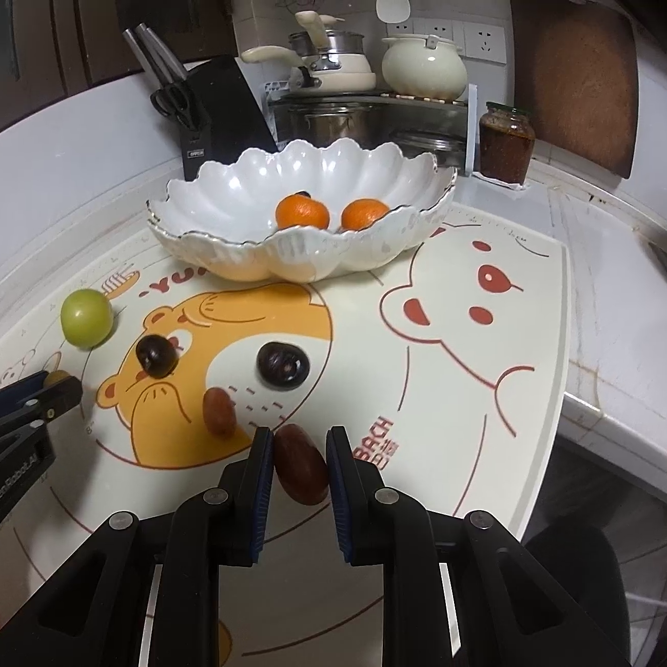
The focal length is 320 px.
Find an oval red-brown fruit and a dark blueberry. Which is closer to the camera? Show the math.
Oval red-brown fruit: pixel (301, 469), depth ~ 10.9 cm
Dark blueberry: pixel (284, 367), depth ~ 16.7 cm
Depths: 10.9 < 16.7
Answer: oval red-brown fruit
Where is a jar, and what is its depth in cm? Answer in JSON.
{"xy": [506, 133], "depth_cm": 33.2}
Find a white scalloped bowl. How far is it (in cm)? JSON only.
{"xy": [216, 221], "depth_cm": 31.8}
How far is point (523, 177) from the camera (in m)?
0.384
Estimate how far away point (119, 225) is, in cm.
42.9
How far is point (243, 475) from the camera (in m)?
0.086
